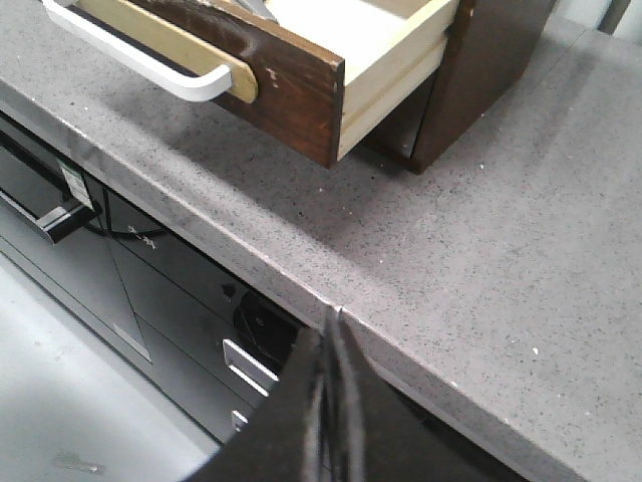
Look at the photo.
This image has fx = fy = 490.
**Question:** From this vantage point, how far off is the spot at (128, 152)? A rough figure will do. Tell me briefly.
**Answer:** The spot at (128, 152) sits 18in from the camera.

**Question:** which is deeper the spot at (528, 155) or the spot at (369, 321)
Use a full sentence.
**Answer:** In terms of distance to the camera, between the spot at (528, 155) and the spot at (369, 321) the larger belongs to the spot at (528, 155).

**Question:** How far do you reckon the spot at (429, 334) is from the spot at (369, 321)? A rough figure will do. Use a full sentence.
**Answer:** Taking depth into account, the spot at (429, 334) and the spot at (369, 321) are 2in apart.

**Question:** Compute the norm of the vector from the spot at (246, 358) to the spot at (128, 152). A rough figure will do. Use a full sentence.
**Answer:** The Euclidean distance from the spot at (246, 358) to the spot at (128, 152) measures 12in.

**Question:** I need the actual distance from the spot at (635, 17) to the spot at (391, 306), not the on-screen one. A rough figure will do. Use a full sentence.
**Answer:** The distance from the spot at (635, 17) to the spot at (391, 306) is 23in.

